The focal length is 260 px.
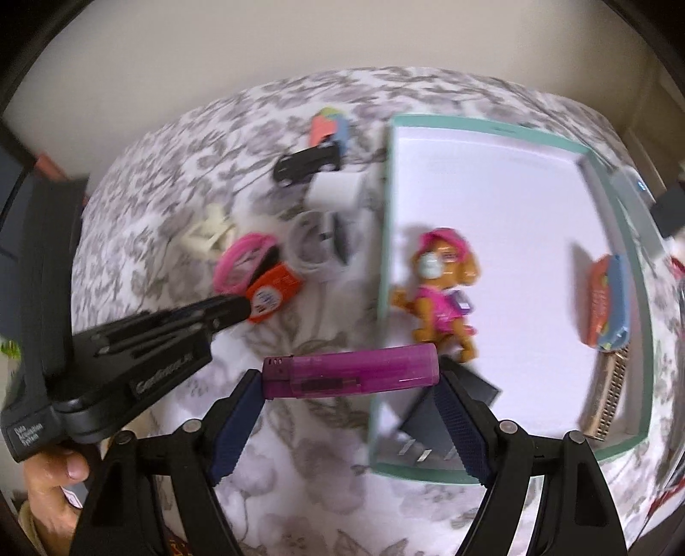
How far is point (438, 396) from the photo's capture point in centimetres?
10.7

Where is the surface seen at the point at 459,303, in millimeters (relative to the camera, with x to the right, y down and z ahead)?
(66, 1, 145)

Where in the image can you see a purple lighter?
[351, 371]

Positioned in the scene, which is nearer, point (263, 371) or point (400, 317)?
point (263, 371)

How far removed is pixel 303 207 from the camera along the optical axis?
0.756ft

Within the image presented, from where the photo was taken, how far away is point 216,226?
0.726 feet

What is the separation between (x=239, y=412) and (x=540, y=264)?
218 mm

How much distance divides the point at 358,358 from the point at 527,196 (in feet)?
0.694

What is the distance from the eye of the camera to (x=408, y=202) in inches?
8.10

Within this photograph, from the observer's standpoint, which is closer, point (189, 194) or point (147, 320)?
point (147, 320)

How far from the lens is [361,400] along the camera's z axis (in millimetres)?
169

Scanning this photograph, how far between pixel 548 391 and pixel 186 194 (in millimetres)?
440

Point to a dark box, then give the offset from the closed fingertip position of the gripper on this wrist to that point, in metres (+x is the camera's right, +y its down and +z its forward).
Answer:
(433, 421), offset (0.046, 0.030, 0.000)

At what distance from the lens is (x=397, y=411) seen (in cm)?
15.9

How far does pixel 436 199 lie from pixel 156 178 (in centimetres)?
45.4

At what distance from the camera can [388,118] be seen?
249 mm

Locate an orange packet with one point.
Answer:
[606,308]

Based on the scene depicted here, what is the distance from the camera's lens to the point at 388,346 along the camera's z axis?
17.4cm

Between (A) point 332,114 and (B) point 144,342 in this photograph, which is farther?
(A) point 332,114

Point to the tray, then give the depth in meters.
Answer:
(513, 214), 0.182 meters

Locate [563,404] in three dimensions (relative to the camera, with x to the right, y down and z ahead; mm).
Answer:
(155, 74, 131)

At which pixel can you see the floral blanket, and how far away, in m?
[308, 449], 0.165 m
